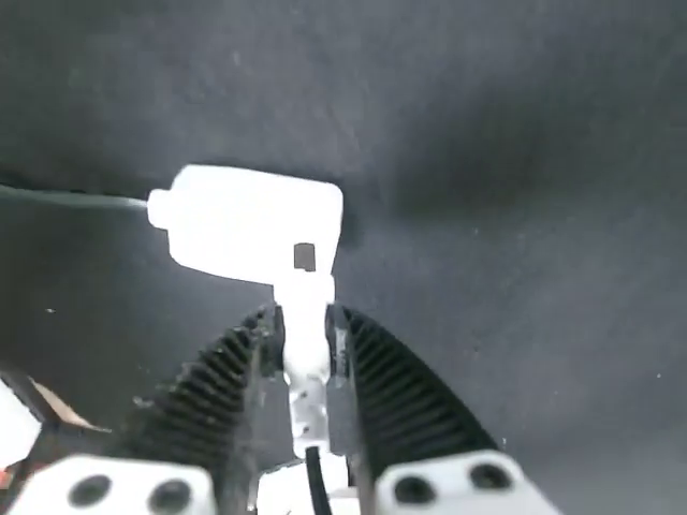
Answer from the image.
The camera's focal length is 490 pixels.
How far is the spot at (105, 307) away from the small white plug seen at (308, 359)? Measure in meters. around 0.104 meters
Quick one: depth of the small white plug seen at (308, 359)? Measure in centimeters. around 12.5 centimeters
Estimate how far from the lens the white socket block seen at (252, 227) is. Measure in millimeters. around 143 millimeters
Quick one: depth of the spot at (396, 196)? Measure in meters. around 0.152 meters
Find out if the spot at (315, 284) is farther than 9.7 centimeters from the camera yes
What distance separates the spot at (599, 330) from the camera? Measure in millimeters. around 188 millimeters
